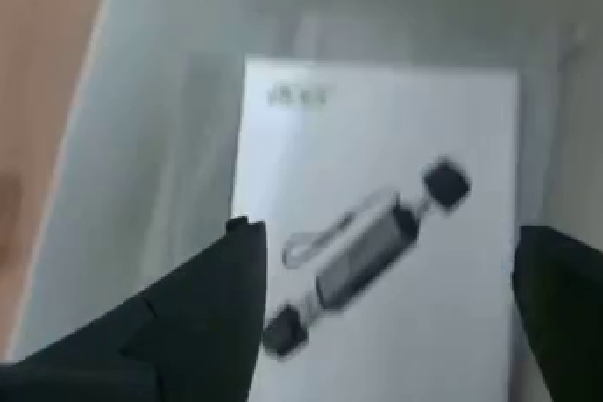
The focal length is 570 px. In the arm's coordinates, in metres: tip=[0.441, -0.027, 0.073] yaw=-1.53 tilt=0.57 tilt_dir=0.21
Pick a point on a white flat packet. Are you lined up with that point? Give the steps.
White flat packet: pixel (375, 239)
Where the gripper would land: (400, 250)
Offset right in the image ≈ -0.008 m
Offset up in the image ≈ 0.003 m
Image right, in the arm's axes = (cos(yaw), sin(yaw)) = (cos(-1.53), sin(-1.53)) = (0.041, -0.999)
Image up, in the arm's axes = (-sin(yaw), cos(yaw)) = (0.999, 0.041)
Move = offset right × image right + offset up × image up = -0.008 × (0.041, -0.999) + 0.003 × (0.999, 0.041) = (0.003, 0.008) m
Target = tip + move = (0.441, -0.027) + (0.003, 0.008) = (0.444, -0.019) m
Length of the move = √(0.003² + 0.008²) = 0.009 m
Lined up (within 0.02 m)? 0.009 < 0.02, so yes
